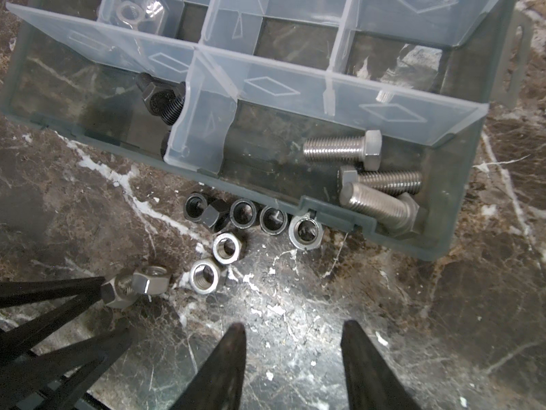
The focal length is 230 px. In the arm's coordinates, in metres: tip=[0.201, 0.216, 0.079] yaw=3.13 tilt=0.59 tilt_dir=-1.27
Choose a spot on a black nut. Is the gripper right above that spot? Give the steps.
Black nut: pixel (216, 212)
Spot straight below the gripper: (311, 287)
Offset right in the picture ≈ -0.063 m
Offset up in the picture ≈ 0.050 m
Picture right, in the arm's axes = (cos(yaw), sin(yaw)) = (cos(3.13), sin(3.13)) = (-1.000, 0.012)
Picture up, in the arm's axes = (-sin(yaw), cos(yaw)) = (-0.012, -1.000)
Move = offset right · picture right + offset up · picture up = -0.063 · (-1.000, 0.012) + 0.050 · (-0.012, -1.000) = (0.062, -0.051) m
Target = tip + move = (0.201, 0.216) + (0.062, -0.051) = (0.263, 0.165) m
Distance to move = √(0.062² + (-0.051)²) = 0.080 m
Lined up (within 0.02 m)? 0.080 ≥ 0.02, so no
